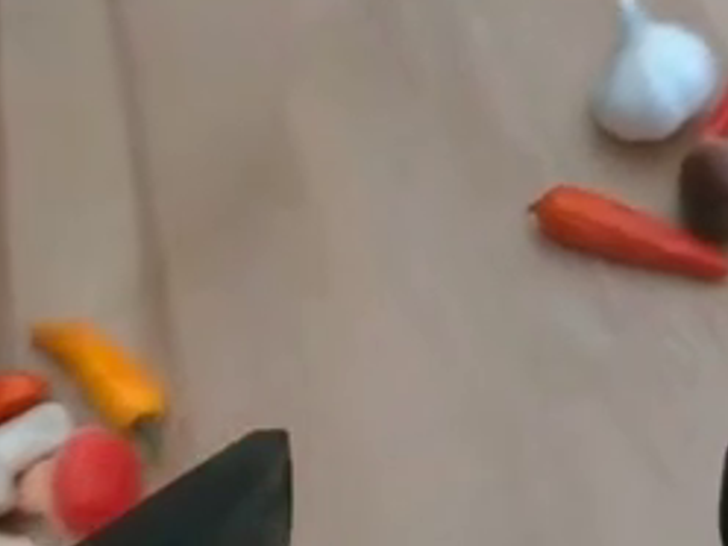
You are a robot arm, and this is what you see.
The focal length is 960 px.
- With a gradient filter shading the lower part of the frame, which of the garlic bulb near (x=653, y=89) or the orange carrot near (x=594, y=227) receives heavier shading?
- the orange carrot
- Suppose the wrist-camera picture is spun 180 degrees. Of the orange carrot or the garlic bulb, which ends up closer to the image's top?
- the orange carrot
